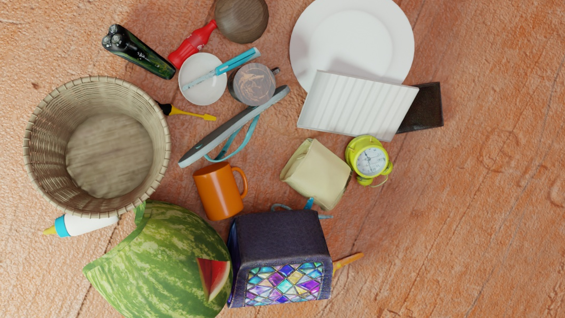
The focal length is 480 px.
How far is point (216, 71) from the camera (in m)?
0.950
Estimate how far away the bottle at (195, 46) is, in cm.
95.3
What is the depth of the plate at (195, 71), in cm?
95.9
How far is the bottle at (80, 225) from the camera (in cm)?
94.6
